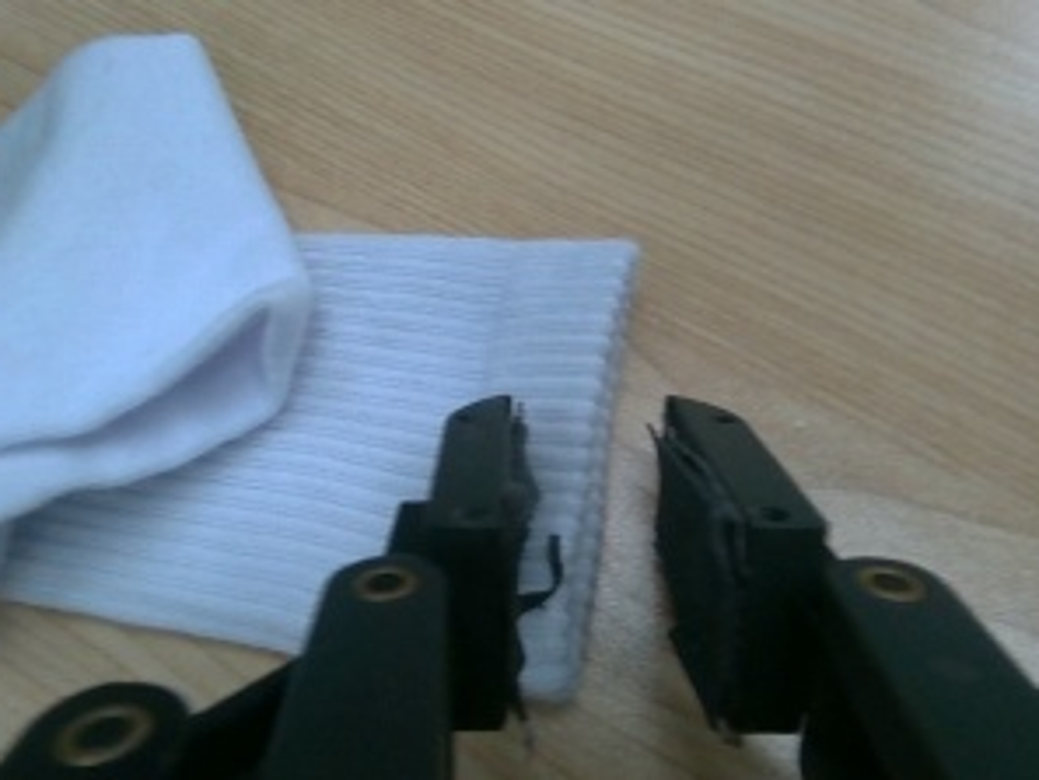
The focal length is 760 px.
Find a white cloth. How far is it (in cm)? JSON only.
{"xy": [22, 369], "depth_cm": 11.2}
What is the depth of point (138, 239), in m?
0.122
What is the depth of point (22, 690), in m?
0.115
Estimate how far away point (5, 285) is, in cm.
11.8
